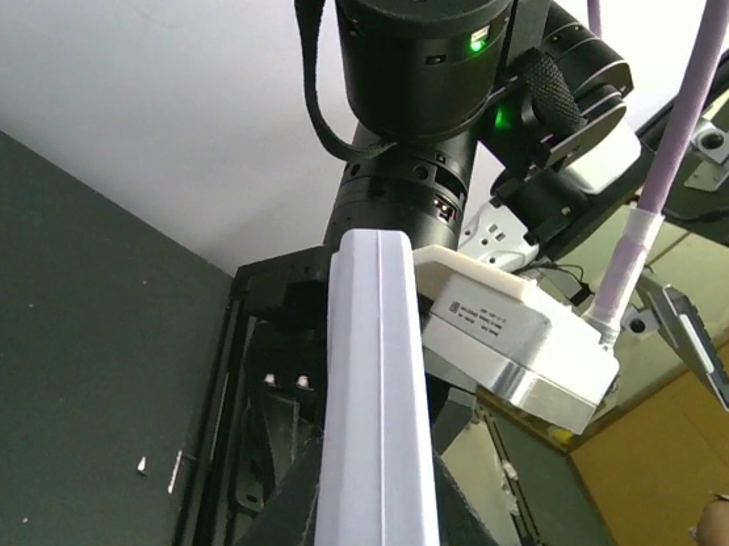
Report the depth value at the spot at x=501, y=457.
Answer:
93.2 cm
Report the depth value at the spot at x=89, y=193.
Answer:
62.7 cm
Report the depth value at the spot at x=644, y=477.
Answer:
314.1 cm
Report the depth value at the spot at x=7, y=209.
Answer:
51.2 cm
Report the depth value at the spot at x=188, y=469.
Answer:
44.7 cm
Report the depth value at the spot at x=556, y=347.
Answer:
12.7 cm
